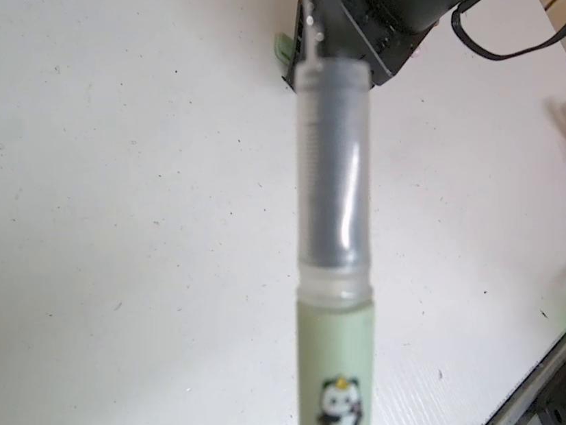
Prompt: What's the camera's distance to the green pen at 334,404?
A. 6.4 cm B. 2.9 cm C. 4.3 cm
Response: A

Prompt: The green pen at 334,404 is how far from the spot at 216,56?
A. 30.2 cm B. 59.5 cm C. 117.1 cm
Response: A

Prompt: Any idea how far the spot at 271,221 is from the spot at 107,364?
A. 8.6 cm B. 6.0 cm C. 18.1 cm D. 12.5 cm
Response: D

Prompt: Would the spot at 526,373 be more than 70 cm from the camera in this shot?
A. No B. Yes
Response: A

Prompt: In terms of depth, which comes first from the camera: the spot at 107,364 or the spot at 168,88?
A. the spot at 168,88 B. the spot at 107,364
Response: B

